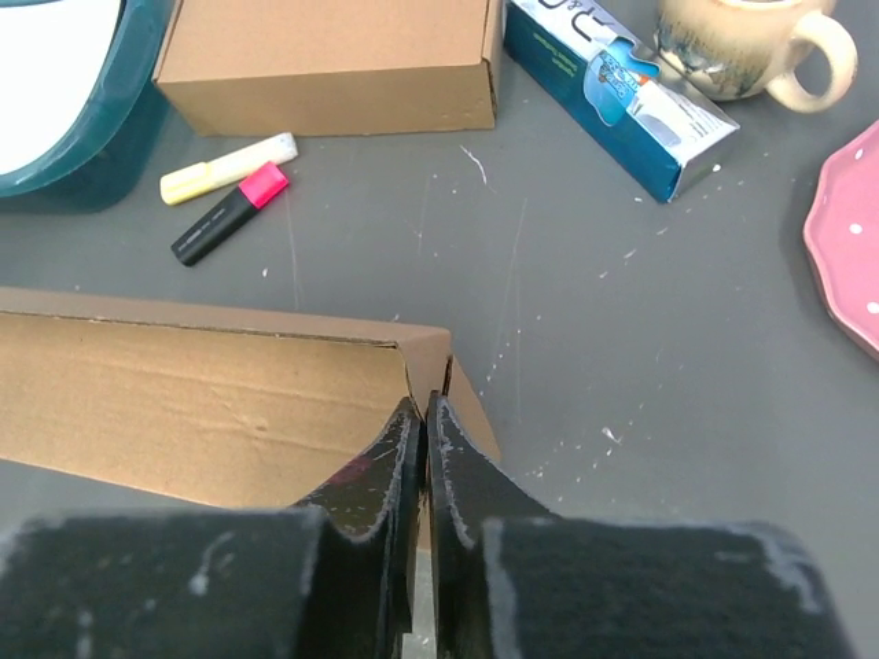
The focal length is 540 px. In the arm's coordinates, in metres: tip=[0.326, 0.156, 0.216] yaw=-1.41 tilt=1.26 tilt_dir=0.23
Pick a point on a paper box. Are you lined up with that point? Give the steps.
Paper box: at (230, 408)
Where the gripper would land if lowered straight down: (494, 483)
Offset right in the picture ≈ -0.082 m
Offset up in the picture ≈ 0.010 m
Picture right, in the arm's axes = (cos(yaw), sin(yaw)) = (cos(-1.41), sin(-1.41)) = (0.160, -0.987)
Picture up, in the arm's axes = (-sin(yaw), cos(yaw)) = (0.987, 0.160)
Move = offset right × picture right + offset up × picture up = -0.082 × (0.160, -0.987) + 0.010 × (0.987, 0.160) = (-0.003, 0.083) m
Target = tip + move = (0.326, 0.156) + (-0.003, 0.083) = (0.323, 0.239) m
Distance to move = √((-0.003)² + 0.083²) = 0.083 m
Lined up (within 0.02 m)? 0.083 ≥ 0.02, so no
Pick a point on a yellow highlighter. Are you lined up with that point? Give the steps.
Yellow highlighter: at (197, 179)
Where the gripper would land if lowered straight down: (494, 483)
Offset right in the picture ≈ -0.229 m
Offset up in the picture ≈ 0.237 m
Picture right, in the arm's axes = (cos(yaw), sin(yaw)) = (cos(-1.41), sin(-1.41)) = (0.160, -0.987)
Picture up, in the arm's axes = (-sin(yaw), cos(yaw)) = (0.987, 0.160)
Move = offset right × picture right + offset up × picture up = -0.229 × (0.160, -0.987) + 0.237 × (0.987, 0.160) = (0.197, 0.264) m
Target = tip + move = (0.326, 0.156) + (0.197, 0.264) = (0.523, 0.420) m
Distance to move = √(0.197² + 0.264²) = 0.329 m
Lined up (within 0.02 m)? 0.329 ≥ 0.02, so no
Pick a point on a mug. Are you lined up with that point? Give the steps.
Mug: at (736, 48)
Where the gripper would land if lowered straight down: (494, 483)
Offset right in the picture ≈ 0.161 m
Offset up in the picture ≈ 0.241 m
Picture right, in the arm's axes = (cos(yaw), sin(yaw)) = (cos(-1.41), sin(-1.41)) = (0.160, -0.987)
Picture up, in the arm's axes = (-sin(yaw), cos(yaw)) = (0.987, 0.160)
Move = offset right × picture right + offset up × picture up = 0.161 × (0.160, -0.987) + 0.241 × (0.987, 0.160) = (0.264, -0.120) m
Target = tip + move = (0.326, 0.156) + (0.264, -0.120) = (0.590, 0.036) m
Distance to move = √(0.264² + (-0.120)²) = 0.290 m
Lined up (within 0.02 m)? 0.290 ≥ 0.02, so no
